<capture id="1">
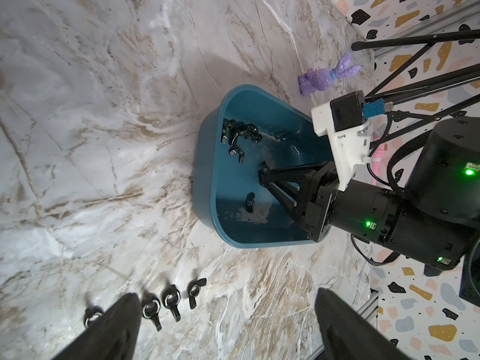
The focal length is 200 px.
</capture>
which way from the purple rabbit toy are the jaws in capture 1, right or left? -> left
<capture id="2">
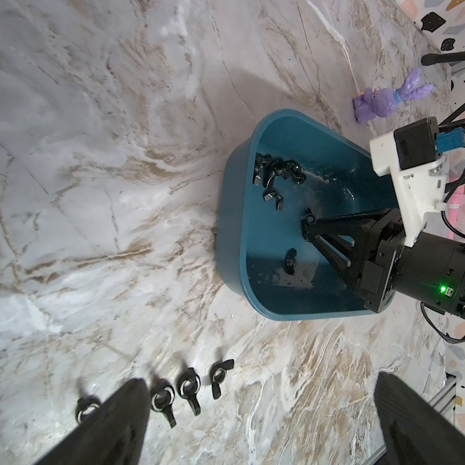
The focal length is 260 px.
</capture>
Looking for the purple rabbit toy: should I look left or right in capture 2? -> right
